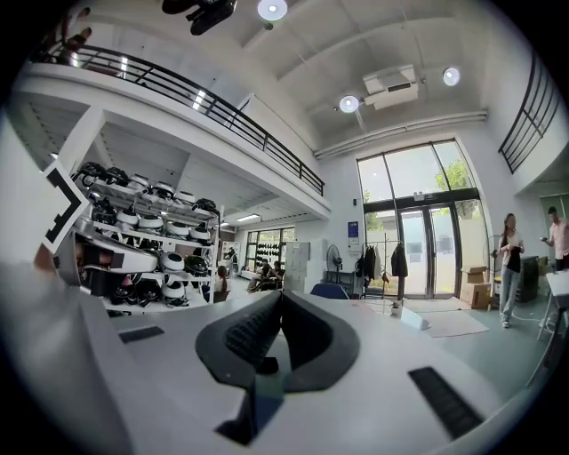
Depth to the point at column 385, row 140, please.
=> Around 10.7 feet.
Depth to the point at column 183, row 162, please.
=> Around 6.8 feet.
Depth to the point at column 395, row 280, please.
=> Around 8.9 feet.
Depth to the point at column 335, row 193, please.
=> Around 13.8 feet.
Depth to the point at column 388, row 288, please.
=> Around 9.1 feet.
